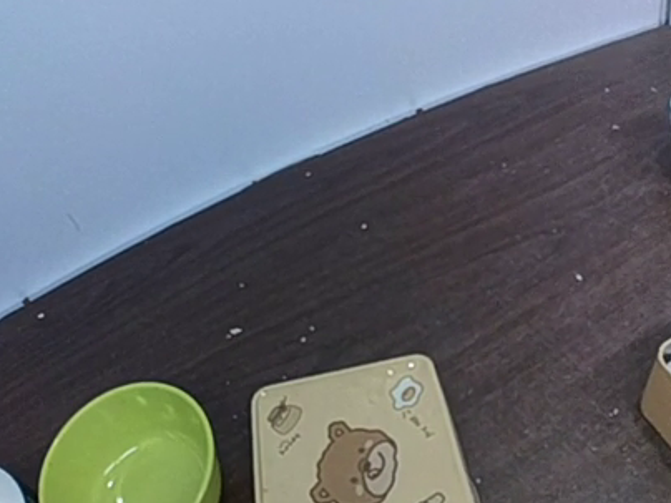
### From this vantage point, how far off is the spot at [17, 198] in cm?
46.9

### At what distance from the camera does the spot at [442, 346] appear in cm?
35.5

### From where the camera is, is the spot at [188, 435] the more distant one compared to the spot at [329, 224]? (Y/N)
N

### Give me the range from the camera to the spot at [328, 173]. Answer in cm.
54.3

